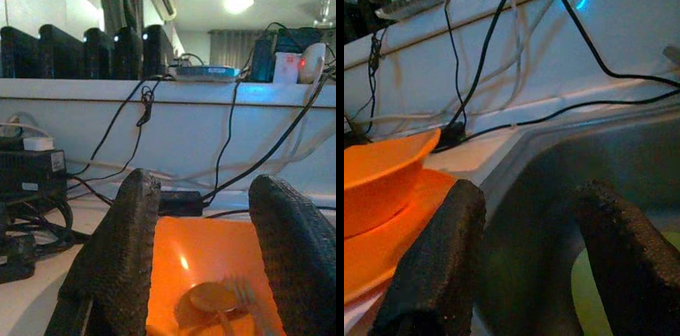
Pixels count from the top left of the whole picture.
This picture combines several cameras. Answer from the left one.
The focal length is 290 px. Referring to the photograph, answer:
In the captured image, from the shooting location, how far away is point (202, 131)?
0.53 metres

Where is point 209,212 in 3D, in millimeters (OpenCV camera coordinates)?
(79, 84, 528)

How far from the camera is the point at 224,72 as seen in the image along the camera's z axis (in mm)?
452

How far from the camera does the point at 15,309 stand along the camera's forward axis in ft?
0.91

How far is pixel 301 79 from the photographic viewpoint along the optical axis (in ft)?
1.68

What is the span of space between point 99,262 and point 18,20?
0.85m

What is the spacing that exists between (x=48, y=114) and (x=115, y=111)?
0.15 meters

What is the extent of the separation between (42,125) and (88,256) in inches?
23.12

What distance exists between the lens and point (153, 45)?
555 millimetres

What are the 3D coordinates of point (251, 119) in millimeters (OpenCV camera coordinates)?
(154, -89, 511)

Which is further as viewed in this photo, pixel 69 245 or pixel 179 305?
pixel 69 245

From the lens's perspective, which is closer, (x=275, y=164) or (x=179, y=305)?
(x=179, y=305)

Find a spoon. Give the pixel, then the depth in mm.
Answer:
[211, 300], 262 mm

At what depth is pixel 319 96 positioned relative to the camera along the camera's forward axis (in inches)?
18.36

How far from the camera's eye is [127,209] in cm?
7.6

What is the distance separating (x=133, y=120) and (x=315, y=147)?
13.61 inches

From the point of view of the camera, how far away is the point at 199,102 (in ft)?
1.67
